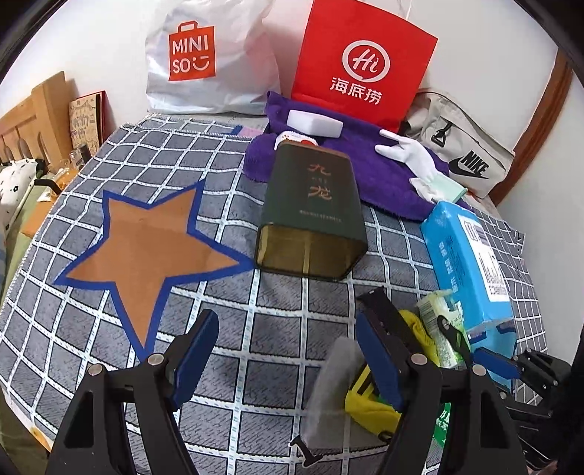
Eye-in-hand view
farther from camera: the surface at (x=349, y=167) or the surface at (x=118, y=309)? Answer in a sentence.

The surface at (x=349, y=167) is further.

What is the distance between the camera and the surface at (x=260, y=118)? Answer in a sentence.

It's roughly 374 mm from the lens.

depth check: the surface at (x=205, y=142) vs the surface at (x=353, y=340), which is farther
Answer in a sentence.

The surface at (x=205, y=142) is deeper.

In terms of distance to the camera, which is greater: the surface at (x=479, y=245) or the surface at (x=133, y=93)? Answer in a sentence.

The surface at (x=133, y=93) is the farther one.

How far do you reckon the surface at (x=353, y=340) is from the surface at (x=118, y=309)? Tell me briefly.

About 196 mm, straight-line.

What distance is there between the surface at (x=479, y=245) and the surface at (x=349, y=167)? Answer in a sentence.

The distance is about 184 mm.

